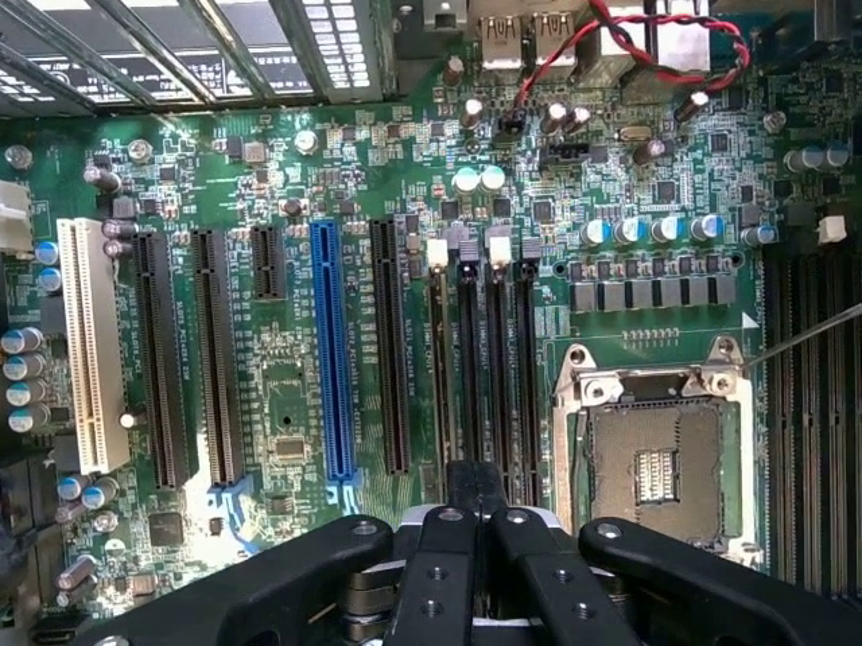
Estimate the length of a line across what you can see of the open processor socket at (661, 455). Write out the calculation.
True size ≈ 7.8 cm
Edges: (554, 461), (753, 450)
Size in pixels = sqrt((753 - 554)^2 + (461 - 450)^2) = 199 px
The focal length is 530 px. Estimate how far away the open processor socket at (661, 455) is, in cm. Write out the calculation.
Distance = focal length * true size / size in pixels = 530 * 7.8 / 199 = 20.8 cm
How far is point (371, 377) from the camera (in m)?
0.195
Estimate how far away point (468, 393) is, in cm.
19.3
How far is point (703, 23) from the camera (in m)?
0.163
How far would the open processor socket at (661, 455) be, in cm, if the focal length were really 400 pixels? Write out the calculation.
Distance = focal length * true size / size in pixels = 400 * 7.8 / 199 = 15.7 cm
